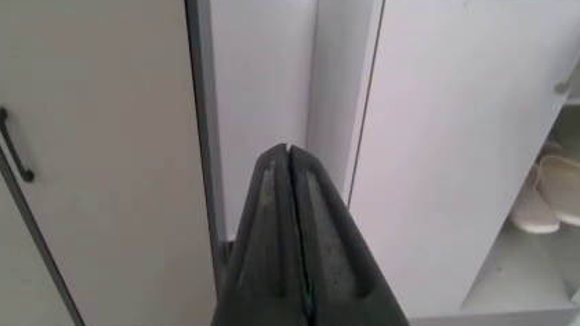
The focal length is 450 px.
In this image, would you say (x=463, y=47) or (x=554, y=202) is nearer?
(x=463, y=47)

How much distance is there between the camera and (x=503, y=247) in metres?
0.933

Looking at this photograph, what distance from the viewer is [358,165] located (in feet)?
1.829

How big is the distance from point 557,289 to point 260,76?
2.207ft

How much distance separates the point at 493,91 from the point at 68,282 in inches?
24.58

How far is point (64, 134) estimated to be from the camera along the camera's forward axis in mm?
486

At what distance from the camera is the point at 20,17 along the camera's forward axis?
0.403 m

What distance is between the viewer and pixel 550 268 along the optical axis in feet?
2.964

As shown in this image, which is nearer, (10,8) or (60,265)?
(10,8)

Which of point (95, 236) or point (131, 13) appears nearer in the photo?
point (131, 13)

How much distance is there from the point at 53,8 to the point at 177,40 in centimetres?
11.5

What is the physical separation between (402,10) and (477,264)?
46.1 centimetres

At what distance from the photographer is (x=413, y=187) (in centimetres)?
60.0

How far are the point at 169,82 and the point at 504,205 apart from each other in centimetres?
48.1

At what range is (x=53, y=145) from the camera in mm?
493

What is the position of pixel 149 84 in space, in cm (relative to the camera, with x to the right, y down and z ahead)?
(-14.5, -8.0, 45.8)

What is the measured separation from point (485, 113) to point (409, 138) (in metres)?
0.088

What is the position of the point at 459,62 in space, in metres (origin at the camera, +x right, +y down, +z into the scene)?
(0.173, -0.103, 0.490)

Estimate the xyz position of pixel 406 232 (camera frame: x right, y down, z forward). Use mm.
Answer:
(164, 100, 661)

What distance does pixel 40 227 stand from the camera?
1.868ft

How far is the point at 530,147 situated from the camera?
1.920 ft
